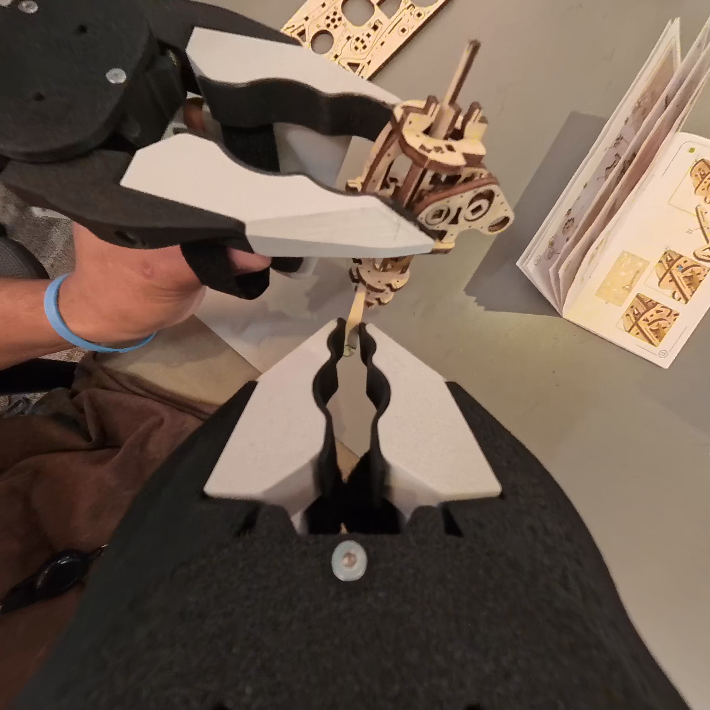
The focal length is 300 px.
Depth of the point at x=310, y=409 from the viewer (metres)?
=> The point at x=310, y=409 sits about 0.085 m away.
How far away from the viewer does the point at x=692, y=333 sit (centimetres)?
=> I'd estimate 24.3 cm.
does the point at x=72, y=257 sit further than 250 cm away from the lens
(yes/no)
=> No.
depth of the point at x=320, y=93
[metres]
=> Maybe 0.108 m.
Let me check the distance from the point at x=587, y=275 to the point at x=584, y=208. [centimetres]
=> It comes to 5.9 cm.
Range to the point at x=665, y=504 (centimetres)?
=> Depth: 25.1 cm.
